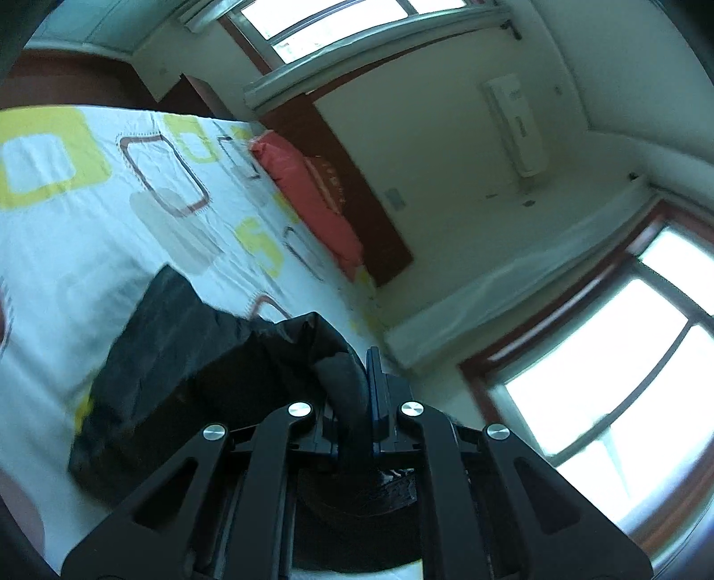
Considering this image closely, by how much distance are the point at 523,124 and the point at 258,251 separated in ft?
6.839

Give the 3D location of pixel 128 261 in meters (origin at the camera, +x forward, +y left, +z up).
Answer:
(0.276, 0.305, 0.038)

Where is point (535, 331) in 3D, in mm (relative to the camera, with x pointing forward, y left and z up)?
(1095, -839, -197)

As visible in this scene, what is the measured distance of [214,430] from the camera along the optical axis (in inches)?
2.59

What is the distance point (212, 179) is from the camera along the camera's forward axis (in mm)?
627

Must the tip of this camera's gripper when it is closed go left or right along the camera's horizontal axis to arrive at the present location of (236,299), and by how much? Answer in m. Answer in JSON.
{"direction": "left", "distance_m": 0.226}

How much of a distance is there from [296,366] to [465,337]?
1312mm

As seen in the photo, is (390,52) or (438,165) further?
(438,165)

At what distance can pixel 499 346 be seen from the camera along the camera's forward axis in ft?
3.760

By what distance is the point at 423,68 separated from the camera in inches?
56.32

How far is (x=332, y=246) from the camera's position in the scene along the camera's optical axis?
1.402m

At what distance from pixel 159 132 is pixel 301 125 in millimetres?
1262

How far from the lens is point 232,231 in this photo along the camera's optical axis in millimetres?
604

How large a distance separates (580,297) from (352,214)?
1502 mm

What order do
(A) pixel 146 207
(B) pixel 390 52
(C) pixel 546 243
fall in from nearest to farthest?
1. (A) pixel 146 207
2. (C) pixel 546 243
3. (B) pixel 390 52

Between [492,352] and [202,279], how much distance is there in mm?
1189

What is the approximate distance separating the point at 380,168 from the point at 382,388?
6.301 ft

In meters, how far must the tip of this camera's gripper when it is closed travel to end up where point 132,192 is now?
0.459

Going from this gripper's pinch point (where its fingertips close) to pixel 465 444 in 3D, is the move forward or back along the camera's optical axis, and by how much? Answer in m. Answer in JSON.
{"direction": "back", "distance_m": 0.062}

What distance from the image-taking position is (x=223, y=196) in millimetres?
646

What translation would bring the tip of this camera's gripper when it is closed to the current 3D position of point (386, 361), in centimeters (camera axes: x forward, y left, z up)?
(114.6, -14.3, -30.5)

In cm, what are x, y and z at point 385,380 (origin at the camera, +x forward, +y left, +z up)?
(9.9, -1.1, -3.4)

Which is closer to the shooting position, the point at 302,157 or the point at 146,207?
the point at 146,207

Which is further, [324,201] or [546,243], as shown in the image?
[324,201]

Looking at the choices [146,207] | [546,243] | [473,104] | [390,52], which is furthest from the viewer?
[473,104]

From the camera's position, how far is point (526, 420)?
927mm

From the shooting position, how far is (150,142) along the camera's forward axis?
412mm
